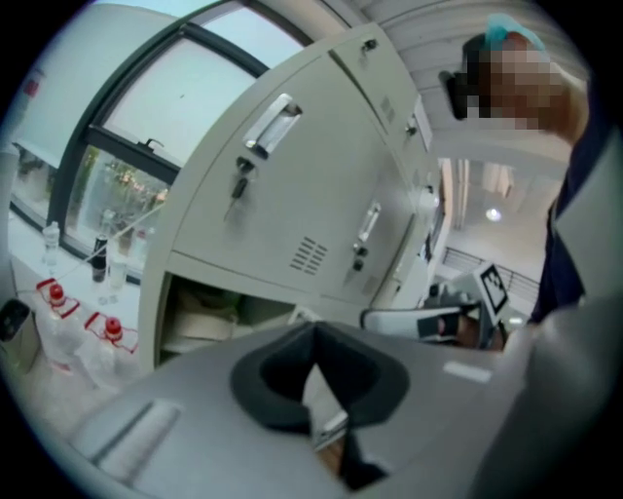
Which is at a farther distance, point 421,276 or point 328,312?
point 421,276

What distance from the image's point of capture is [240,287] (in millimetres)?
211

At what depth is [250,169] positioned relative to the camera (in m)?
0.152

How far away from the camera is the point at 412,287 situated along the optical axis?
2.367 ft

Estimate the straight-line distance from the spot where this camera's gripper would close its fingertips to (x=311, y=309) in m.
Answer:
0.230

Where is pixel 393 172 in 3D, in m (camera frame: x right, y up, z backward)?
(0.231, 0.217, -0.363)

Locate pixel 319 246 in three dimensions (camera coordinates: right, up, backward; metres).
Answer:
(0.013, 0.005, -0.280)

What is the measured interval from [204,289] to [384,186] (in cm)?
59.6

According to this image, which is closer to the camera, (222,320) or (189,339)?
(189,339)

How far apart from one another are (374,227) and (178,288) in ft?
1.820

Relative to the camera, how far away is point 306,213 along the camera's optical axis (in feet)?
0.793

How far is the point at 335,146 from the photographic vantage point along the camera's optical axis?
0.233 metres

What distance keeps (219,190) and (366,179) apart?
0.956ft

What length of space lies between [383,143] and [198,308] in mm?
629

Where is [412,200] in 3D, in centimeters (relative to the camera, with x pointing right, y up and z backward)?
(37.9, 18.5, -48.4)

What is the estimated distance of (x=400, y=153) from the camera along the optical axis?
360 millimetres

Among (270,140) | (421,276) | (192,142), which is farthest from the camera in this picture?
(421,276)

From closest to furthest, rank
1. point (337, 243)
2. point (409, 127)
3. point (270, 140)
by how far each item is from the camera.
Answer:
point (270, 140) → point (337, 243) → point (409, 127)

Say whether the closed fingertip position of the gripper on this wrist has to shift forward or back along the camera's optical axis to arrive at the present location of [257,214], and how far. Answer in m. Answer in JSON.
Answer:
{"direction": "forward", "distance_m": 0.086}

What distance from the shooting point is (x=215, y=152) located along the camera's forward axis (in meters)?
0.140

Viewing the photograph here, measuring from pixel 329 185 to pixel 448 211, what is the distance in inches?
247.17

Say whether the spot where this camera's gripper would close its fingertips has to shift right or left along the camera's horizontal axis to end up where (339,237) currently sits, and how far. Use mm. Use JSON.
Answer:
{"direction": "right", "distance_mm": 47}

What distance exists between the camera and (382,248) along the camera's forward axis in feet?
1.409

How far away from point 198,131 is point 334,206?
0.795 feet

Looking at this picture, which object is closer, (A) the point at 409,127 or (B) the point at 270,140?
(B) the point at 270,140

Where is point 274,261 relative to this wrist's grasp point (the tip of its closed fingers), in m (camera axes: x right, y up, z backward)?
(-0.070, 0.032, -0.124)

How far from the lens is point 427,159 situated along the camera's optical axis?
1.659 feet
